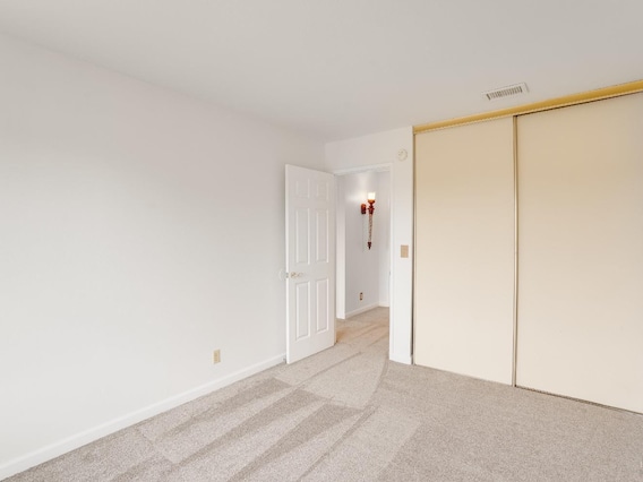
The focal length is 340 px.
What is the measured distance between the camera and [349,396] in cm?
285

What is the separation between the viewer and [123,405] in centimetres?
238

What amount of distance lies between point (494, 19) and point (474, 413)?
2.64 m

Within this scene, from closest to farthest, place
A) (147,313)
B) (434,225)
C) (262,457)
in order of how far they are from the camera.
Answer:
(262,457) → (147,313) → (434,225)

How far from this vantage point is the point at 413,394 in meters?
2.92

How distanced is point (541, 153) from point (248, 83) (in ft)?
8.21

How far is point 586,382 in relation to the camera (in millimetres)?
2735

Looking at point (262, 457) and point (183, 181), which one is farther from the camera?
point (183, 181)

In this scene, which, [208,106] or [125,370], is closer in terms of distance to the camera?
[125,370]

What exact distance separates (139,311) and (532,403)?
316cm

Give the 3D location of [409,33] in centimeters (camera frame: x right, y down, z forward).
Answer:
(50, -118, 192)

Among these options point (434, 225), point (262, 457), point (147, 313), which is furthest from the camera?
point (434, 225)

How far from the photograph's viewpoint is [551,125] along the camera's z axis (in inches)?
113

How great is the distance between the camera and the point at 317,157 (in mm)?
4105

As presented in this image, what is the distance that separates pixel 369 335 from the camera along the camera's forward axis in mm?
4577

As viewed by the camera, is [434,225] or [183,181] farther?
[434,225]

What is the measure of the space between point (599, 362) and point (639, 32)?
2301 millimetres

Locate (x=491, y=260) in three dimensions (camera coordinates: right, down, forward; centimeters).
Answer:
(158, 18, 315)

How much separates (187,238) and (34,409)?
4.66ft

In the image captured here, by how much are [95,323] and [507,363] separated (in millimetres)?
3353

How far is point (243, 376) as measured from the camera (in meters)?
3.19

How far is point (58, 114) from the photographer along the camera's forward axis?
2.08 m

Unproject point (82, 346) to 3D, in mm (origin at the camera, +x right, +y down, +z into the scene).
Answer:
(-1565, 689, 2177)
